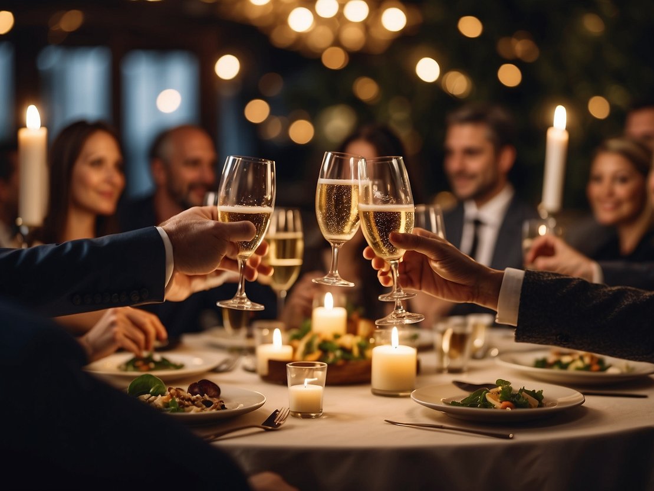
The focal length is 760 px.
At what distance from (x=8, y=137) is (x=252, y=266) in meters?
5.41

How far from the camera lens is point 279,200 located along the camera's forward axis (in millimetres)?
8127

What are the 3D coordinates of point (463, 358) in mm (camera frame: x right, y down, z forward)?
(407, 337, 2255)

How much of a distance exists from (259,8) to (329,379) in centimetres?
409

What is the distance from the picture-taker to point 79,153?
140 inches

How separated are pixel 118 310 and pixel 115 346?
11cm

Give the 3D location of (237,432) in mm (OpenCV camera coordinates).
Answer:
(-184, 387, 1561)

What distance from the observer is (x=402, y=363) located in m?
1.94

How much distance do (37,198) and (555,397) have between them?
5.65ft

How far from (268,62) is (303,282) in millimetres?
6621

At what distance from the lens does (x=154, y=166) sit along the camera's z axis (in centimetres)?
491

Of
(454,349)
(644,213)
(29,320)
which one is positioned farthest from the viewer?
(644,213)

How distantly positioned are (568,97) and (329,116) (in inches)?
83.0

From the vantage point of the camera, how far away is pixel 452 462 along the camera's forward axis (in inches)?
57.6

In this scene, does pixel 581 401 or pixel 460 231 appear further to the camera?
pixel 460 231

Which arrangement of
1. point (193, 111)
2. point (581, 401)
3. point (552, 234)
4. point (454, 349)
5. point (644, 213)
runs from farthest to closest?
1. point (193, 111)
2. point (644, 213)
3. point (552, 234)
4. point (454, 349)
5. point (581, 401)

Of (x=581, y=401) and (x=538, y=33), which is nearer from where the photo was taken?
(x=581, y=401)

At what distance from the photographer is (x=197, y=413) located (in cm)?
154

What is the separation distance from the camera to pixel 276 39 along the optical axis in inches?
255

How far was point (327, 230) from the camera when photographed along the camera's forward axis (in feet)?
5.93

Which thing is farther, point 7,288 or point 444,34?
point 444,34

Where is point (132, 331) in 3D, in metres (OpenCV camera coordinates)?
(-0.55, 0.25, 2.16)

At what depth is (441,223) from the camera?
229 centimetres
